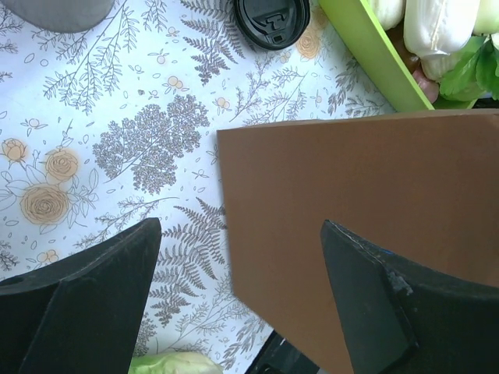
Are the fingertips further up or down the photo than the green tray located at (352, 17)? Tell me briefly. In the photo, the fingertips appear further down.
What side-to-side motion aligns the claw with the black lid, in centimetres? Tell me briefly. Estimate: 3.4 centimetres right.
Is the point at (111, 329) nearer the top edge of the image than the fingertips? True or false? False.
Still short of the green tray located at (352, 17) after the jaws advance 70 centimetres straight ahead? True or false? False.
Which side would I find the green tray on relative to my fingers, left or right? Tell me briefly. My answer: right.
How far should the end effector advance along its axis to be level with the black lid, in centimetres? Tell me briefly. 29.5 centimetres along the approach axis.
